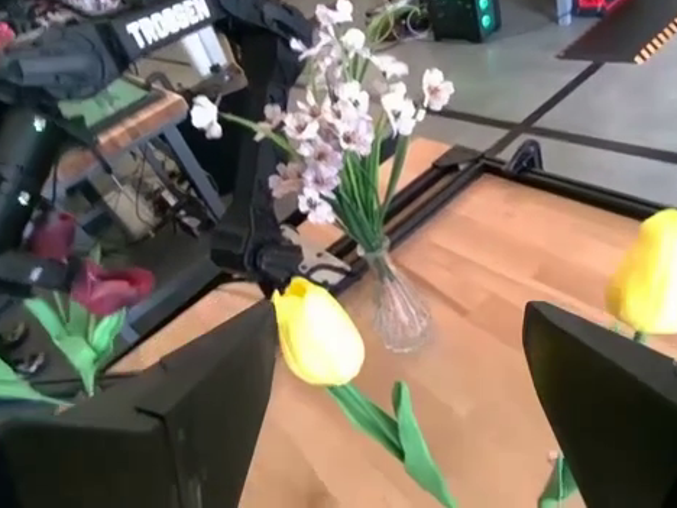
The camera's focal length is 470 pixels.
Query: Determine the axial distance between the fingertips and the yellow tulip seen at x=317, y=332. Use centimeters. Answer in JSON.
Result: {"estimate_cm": 7.2}
